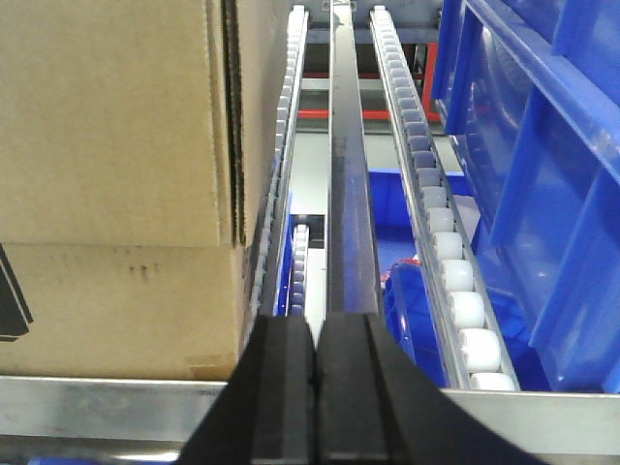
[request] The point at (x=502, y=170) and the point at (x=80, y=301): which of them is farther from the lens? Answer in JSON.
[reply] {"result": "point at (x=502, y=170)"}
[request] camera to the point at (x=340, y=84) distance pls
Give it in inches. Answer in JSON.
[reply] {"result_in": 25.4}
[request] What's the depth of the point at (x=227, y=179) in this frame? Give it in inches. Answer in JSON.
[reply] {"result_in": 8.1}
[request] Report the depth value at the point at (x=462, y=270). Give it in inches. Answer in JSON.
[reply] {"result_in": 16.0}
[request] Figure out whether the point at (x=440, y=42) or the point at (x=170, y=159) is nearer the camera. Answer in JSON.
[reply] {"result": "point at (x=170, y=159)"}
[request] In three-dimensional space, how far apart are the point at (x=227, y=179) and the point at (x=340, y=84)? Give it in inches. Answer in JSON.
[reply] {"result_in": 18.7}
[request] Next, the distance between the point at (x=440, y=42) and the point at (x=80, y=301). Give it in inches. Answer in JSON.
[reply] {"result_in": 20.5}
